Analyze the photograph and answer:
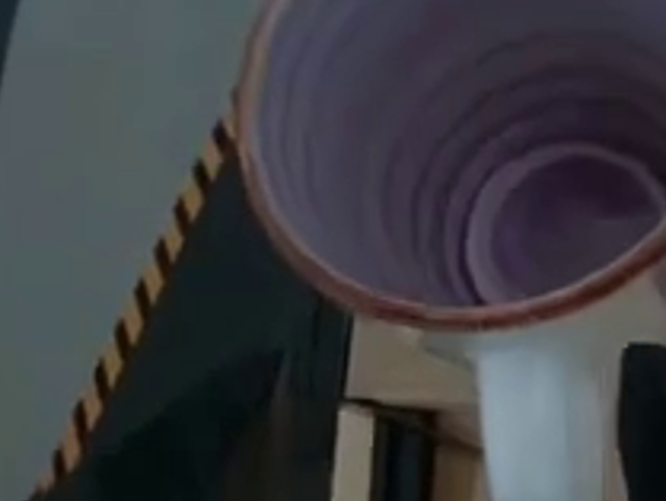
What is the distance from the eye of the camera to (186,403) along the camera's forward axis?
9.0 cm

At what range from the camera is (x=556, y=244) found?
206 mm

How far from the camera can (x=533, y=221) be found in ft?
0.681

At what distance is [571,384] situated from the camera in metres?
0.159

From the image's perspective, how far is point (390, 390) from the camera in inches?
10.09

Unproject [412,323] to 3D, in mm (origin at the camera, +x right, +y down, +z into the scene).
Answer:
(12, 11, 150)

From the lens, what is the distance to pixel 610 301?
0.466ft

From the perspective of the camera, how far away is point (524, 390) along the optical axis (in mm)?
160

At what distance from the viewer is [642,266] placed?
136 mm

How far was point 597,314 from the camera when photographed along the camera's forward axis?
0.146m
